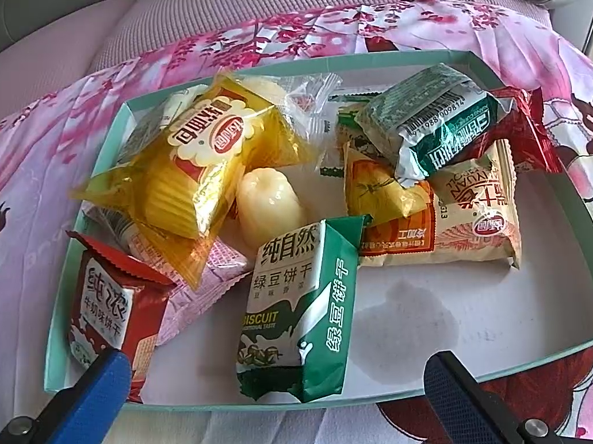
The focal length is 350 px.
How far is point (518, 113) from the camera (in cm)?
14.8
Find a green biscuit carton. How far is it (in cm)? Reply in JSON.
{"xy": [295, 334], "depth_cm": 12.5}
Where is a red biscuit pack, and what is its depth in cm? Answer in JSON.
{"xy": [119, 297], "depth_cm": 13.1}
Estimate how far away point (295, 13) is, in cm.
35.2
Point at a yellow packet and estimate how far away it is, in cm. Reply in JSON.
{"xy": [177, 188], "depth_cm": 13.4}
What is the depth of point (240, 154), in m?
0.149
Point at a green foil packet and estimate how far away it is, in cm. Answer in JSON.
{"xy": [429, 116], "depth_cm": 13.8}
